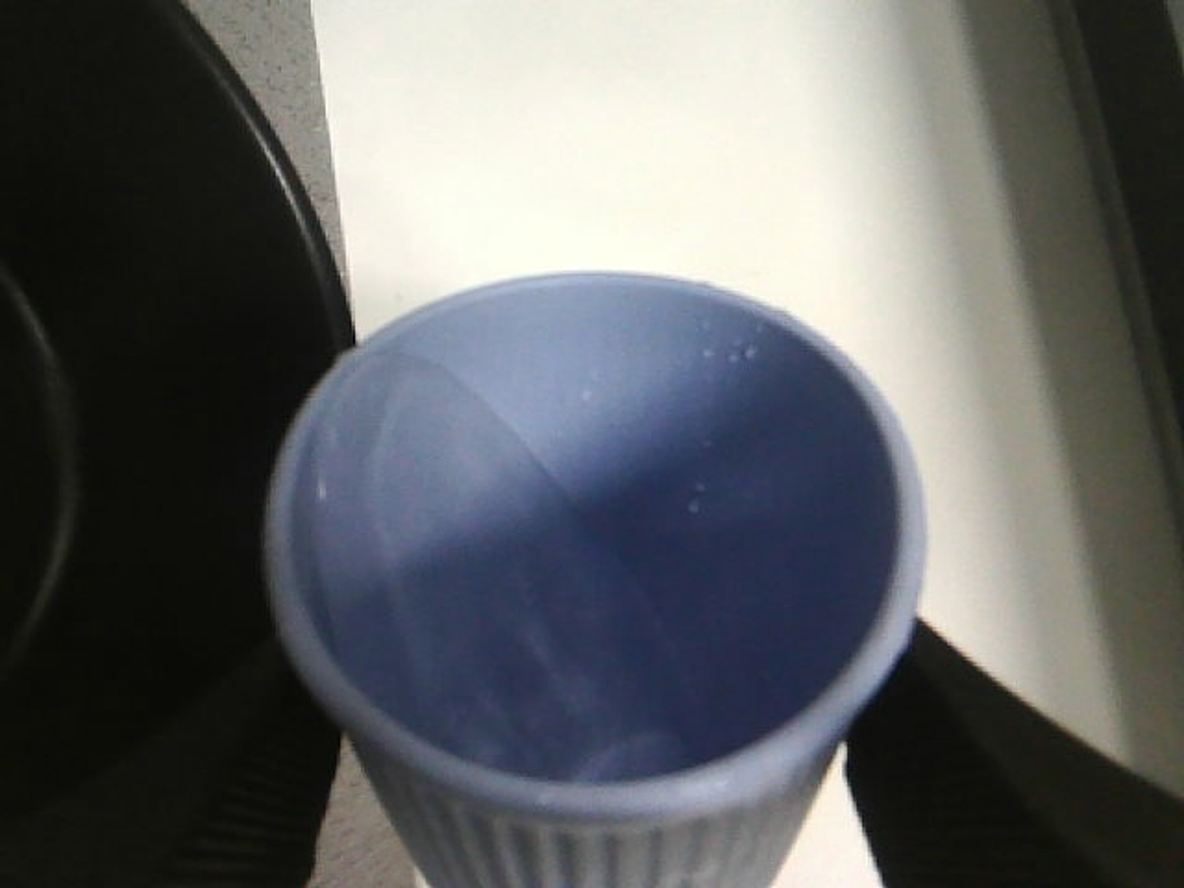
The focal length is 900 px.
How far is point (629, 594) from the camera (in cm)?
17.1
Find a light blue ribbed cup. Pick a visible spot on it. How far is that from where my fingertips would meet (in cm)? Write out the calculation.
Where the fingertips would meet: at (604, 670), depth ≈ 11.7 cm
Light blue ribbed cup: at (592, 557), depth ≈ 16.8 cm
Forward = object depth - fingertip depth = 16.8 - 11.7 = 5.1 cm
Right of the fingertips ≈ -0.2 cm
Down from the fingertips ≈ -0.7 cm
Straight-line distance = √(forward² + right² + down²) = √(5.1² + (-0.2)² + (-0.7)²) = 5.2 cm
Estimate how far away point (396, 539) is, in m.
0.135
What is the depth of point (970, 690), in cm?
8.8
